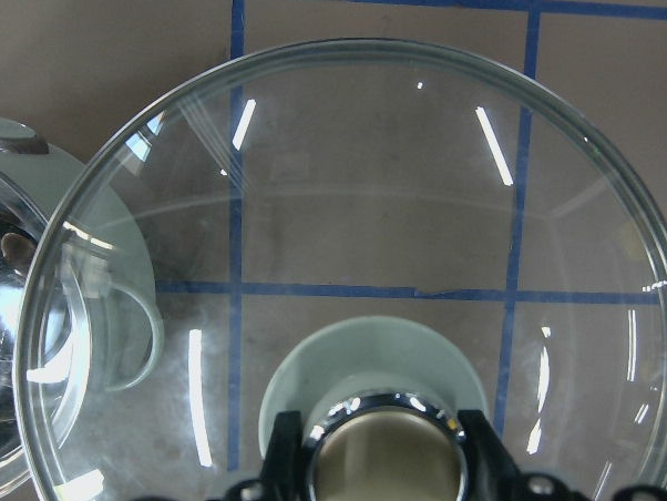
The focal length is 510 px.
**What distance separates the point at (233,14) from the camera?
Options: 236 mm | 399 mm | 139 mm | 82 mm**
399 mm

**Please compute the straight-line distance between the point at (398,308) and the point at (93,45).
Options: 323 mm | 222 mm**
323 mm

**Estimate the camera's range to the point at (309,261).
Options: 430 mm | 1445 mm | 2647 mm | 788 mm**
430 mm

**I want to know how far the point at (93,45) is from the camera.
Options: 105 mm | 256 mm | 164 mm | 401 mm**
401 mm

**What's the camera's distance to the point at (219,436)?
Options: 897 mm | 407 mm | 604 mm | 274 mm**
407 mm

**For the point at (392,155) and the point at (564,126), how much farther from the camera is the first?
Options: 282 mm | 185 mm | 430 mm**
185 mm

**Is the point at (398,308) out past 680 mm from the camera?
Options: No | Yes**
No

